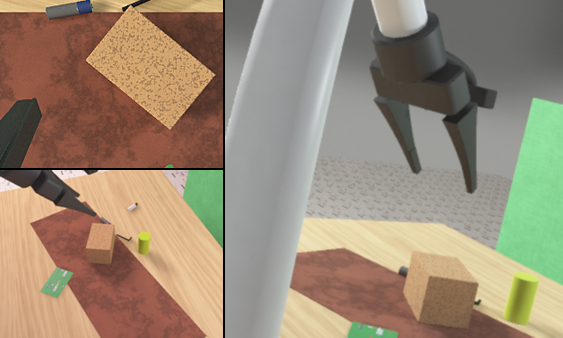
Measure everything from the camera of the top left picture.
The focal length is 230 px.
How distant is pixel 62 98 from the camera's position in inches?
10.84

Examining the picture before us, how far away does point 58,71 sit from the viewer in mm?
275

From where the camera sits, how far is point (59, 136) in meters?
0.276

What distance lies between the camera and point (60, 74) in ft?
0.903

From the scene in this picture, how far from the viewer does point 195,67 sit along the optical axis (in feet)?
0.654
